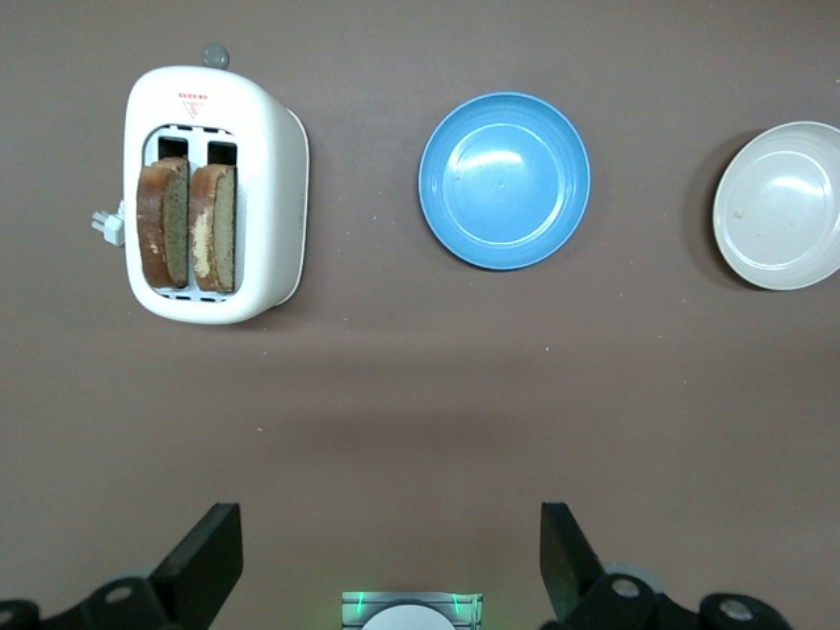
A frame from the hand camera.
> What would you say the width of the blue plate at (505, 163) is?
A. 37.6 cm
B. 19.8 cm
B.
